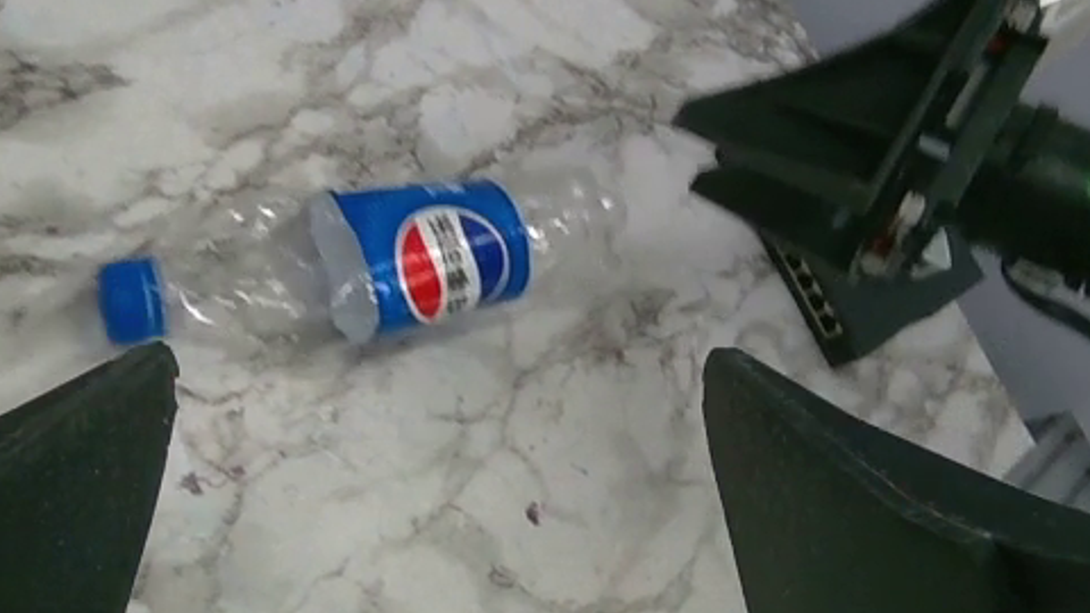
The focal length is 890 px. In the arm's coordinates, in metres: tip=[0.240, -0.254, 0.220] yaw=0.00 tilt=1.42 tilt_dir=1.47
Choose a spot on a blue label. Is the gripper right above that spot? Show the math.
Blue label: at (448, 250)
Spot straight below the gripper: (128, 565)
Error right in the picture ≈ 0.090 m
Error up in the picture ≈ 0.123 m
Picture right, in the arm's axes = (cos(yaw), sin(yaw)) = (cos(0.00), sin(0.00)) = (1.000, 0.000)
Picture up, in the arm's axes = (-sin(yaw), cos(yaw)) = (0.000, 1.000)
Move = error right × picture right + error up × picture up = 0.090 × (1.000, 0.000) + 0.123 × (0.000, 1.000) = (0.090, 0.123) m
Goal = tip + move = (0.240, -0.254) + (0.090, 0.123) = (0.330, -0.131) m
Length of the move = √(0.090² + 0.123²) = 0.152 m
Lined up (within 0.02 m)? 0.152 ≥ 0.02, so no
